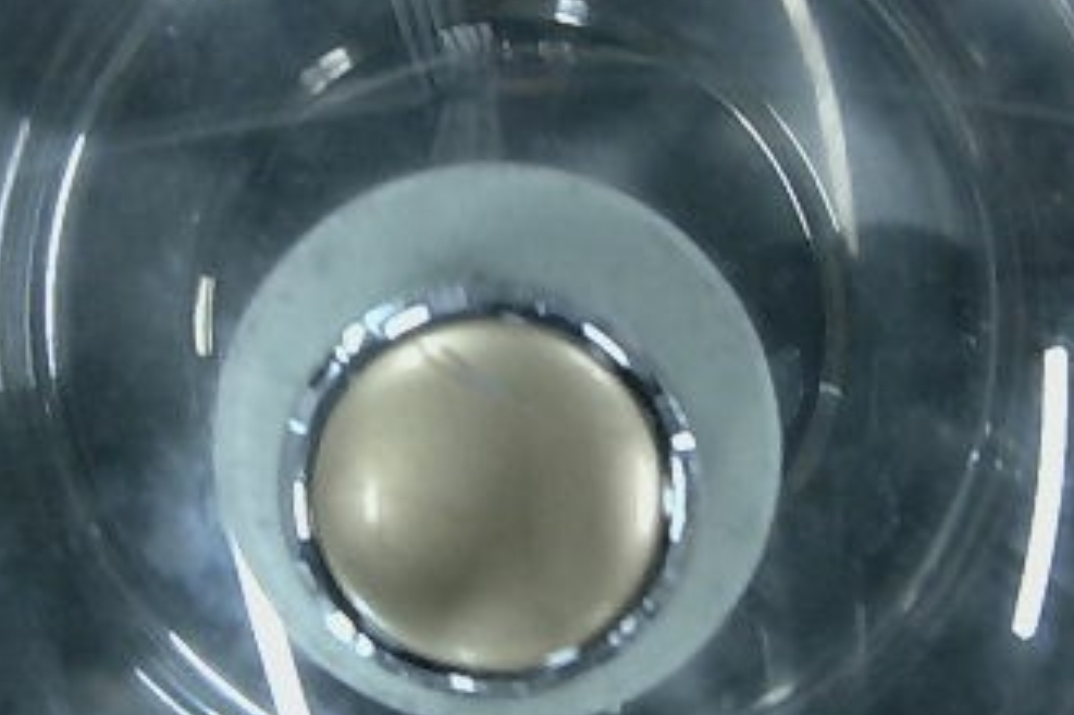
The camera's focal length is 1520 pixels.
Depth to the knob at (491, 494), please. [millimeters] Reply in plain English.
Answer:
Approximately 159 mm.
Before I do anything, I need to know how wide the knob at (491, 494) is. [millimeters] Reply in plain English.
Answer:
It's about 38 mm across.
